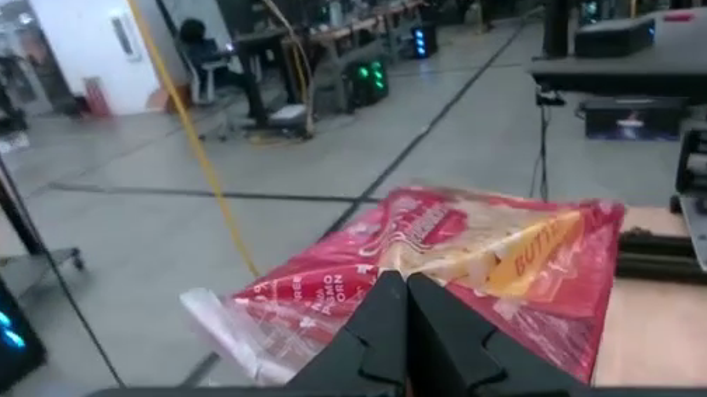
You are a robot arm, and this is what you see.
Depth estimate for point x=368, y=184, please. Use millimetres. 3000 millimetres
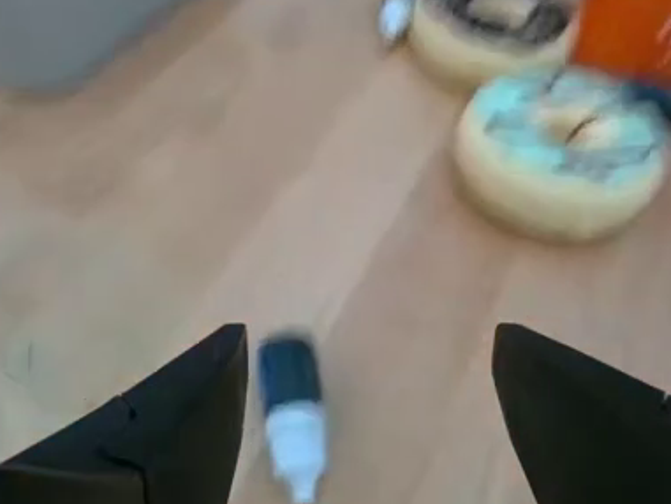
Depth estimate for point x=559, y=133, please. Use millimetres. 244 millimetres
